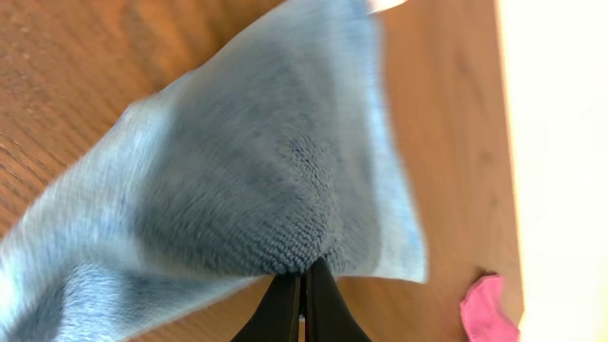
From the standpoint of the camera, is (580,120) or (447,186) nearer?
(447,186)

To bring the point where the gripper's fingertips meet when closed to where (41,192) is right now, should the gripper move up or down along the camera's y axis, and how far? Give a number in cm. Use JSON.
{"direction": "up", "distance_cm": 2.7}

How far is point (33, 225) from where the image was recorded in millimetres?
105

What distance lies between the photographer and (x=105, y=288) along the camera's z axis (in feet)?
0.41

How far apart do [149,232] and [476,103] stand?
0.34 m

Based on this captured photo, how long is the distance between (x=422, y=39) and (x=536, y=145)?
1.007 feet

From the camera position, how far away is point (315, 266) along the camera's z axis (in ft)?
0.28

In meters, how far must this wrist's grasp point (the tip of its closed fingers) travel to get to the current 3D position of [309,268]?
0.01

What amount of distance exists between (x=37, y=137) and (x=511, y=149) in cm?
52.0

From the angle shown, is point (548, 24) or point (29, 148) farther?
point (548, 24)

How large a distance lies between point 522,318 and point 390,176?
2.309ft

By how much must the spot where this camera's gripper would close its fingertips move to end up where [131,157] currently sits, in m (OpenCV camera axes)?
(-0.067, -0.040, 0.027)

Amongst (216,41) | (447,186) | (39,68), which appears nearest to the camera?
(39,68)

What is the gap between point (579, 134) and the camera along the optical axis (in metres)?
0.39

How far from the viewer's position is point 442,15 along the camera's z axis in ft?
0.85

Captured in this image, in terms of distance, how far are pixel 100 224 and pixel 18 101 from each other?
5.0 cm

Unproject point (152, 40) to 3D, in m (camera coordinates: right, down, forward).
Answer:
(-0.058, -0.050, 0.118)

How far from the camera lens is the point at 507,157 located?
0.43 metres

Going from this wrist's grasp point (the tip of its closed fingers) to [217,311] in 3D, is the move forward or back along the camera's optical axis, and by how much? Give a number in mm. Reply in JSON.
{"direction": "forward", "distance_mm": 62}

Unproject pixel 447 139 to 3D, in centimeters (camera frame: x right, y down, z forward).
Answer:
(14.4, -3.0, 30.1)

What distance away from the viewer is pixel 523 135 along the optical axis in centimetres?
42.9

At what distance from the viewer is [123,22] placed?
0.364 feet

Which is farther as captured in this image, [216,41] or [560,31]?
[560,31]

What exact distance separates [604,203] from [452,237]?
27.1 centimetres

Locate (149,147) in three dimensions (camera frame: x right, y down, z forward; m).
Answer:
(-0.062, -0.009, 0.125)

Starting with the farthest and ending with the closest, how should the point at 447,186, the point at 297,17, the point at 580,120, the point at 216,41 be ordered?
the point at 580,120 → the point at 447,186 → the point at 297,17 → the point at 216,41

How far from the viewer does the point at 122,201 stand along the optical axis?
12.3 centimetres
